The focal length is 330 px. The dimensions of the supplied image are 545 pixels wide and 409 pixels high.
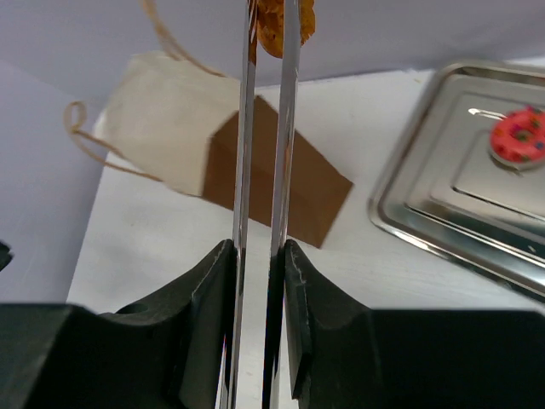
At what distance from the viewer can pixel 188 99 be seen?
32.6 cm

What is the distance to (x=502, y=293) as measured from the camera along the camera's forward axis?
0.376 m

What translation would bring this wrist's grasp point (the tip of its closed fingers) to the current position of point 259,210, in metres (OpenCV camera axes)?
(-0.008, -0.016, 0.216)

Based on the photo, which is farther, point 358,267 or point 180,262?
point 180,262

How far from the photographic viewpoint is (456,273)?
1.327ft

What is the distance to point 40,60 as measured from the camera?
0.696 meters

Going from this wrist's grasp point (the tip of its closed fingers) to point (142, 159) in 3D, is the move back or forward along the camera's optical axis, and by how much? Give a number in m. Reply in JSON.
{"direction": "forward", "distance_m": 0.182}

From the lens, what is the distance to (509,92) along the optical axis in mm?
418

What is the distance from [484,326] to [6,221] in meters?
0.935

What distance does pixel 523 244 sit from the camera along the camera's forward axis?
37.6 centimetres

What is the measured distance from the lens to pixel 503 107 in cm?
41.7

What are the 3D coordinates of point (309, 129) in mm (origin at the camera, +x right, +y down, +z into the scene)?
(62, -134, 561)

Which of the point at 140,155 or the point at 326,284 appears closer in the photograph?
the point at 326,284

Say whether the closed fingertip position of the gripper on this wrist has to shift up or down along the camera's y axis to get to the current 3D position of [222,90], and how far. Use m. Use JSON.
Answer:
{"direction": "up", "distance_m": 0.127}

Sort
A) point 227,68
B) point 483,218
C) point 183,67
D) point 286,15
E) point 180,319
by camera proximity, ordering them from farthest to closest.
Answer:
point 227,68 > point 483,218 > point 183,67 > point 286,15 > point 180,319

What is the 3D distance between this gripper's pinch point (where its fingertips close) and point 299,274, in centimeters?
5.1

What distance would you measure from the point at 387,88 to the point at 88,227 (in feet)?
2.498

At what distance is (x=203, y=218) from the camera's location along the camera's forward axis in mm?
637

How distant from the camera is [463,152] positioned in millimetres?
430

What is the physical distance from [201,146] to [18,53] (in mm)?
666

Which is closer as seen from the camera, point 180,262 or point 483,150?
point 483,150

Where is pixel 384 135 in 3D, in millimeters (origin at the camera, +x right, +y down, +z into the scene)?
(165, -109, 492)

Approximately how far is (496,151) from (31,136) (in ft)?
2.984

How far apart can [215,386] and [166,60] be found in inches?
13.99

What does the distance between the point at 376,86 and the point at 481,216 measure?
24.7cm

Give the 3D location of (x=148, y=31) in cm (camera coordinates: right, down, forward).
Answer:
(-20.4, -29.2, 54.2)

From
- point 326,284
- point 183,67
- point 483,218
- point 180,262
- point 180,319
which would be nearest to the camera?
point 180,319
